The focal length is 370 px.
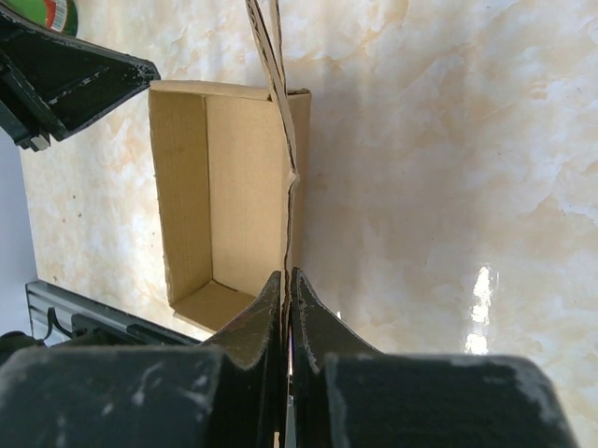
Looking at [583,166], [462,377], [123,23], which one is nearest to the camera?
[462,377]

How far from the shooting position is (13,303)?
68.0 cm

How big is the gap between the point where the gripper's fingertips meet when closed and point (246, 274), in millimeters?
170

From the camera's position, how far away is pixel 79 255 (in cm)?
54.3

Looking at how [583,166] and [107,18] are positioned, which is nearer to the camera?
[583,166]

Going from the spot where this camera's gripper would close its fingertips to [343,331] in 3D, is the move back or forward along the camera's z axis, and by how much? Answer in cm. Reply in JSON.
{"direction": "back", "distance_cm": 6.4}

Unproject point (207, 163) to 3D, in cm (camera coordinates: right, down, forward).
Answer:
(-7.2, -5.0, 29.1)

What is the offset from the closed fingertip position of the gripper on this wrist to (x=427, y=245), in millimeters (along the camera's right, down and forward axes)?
(86, -9, 86)

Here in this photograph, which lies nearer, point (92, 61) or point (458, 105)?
point (458, 105)

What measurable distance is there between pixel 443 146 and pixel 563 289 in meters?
0.103

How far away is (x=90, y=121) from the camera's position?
0.253m

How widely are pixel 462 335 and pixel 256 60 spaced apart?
10.03 inches

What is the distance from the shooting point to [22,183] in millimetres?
664

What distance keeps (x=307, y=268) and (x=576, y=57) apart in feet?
0.688

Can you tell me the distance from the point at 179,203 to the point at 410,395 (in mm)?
268

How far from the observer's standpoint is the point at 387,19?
23.0cm

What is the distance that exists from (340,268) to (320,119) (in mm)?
112

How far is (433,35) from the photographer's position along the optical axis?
216mm

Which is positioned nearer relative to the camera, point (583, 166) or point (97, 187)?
point (583, 166)

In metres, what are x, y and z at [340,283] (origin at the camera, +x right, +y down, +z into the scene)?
(0.032, 0.043, 0.278)

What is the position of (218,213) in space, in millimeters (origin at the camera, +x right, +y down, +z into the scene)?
(-67, -11, 304)

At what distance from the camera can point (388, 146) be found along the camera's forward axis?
0.792 ft

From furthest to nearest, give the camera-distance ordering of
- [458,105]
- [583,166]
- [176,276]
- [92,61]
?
[176,276] > [92,61] > [458,105] > [583,166]

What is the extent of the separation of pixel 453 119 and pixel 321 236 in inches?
4.81

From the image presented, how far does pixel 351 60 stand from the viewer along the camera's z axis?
0.248m

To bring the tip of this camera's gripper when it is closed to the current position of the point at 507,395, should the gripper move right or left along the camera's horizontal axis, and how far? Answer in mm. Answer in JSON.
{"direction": "right", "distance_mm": 22}

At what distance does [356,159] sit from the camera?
0.840 feet
